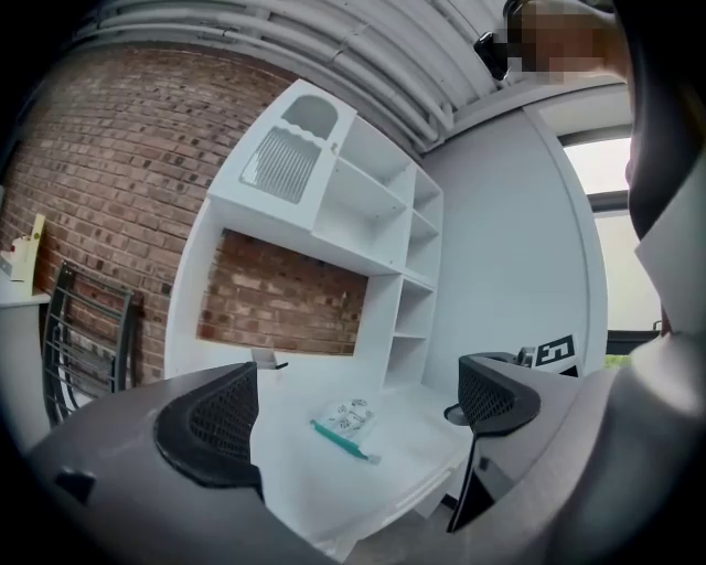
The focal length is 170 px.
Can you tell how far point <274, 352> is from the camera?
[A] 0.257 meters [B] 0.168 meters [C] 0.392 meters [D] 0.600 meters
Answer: [D] 0.600 meters
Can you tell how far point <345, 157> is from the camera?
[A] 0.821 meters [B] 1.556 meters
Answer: [A] 0.821 meters
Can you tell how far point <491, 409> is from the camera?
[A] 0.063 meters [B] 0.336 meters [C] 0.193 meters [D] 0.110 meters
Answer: [A] 0.063 meters
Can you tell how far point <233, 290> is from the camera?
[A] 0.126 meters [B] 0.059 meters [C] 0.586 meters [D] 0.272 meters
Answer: [C] 0.586 meters
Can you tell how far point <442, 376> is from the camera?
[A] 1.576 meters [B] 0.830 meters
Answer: [B] 0.830 meters
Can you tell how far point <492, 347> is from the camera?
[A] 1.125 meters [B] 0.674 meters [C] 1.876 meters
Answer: [B] 0.674 meters
